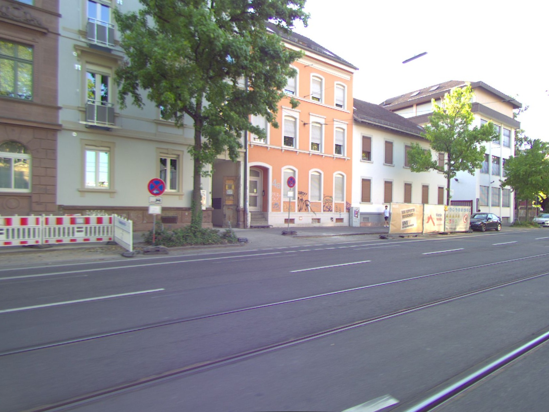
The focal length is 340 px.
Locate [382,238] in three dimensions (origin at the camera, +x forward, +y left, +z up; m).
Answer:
(17.18, -5.63, -1.60)

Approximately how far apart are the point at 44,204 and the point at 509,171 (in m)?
40.6

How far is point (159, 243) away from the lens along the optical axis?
11999 millimetres

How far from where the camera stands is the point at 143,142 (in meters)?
17.1

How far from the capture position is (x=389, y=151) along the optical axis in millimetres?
28289

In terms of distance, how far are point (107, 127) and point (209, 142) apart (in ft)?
15.5

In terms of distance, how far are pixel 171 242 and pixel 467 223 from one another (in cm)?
2353

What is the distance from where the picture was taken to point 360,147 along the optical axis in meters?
26.2

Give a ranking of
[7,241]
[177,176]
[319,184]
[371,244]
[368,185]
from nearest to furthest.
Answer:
1. [7,241]
2. [371,244]
3. [177,176]
4. [319,184]
5. [368,185]

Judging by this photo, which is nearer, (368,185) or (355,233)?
(355,233)

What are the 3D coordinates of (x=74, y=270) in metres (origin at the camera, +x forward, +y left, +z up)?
(8.23, 4.68, -1.46)

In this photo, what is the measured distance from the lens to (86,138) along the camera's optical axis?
1574 cm

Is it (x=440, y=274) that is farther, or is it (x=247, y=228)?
(x=247, y=228)

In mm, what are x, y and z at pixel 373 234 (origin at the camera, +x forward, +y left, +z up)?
(19105, -5707, -1586)

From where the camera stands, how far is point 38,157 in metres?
14.7

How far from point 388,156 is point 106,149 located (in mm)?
21271

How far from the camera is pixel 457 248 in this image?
41.1 feet

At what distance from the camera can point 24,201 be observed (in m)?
14.6

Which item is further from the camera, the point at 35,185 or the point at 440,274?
the point at 35,185

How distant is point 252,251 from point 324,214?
13028 mm

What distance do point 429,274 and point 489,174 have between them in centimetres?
3966

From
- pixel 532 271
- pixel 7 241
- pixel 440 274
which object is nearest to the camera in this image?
pixel 440 274

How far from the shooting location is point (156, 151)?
57.1ft
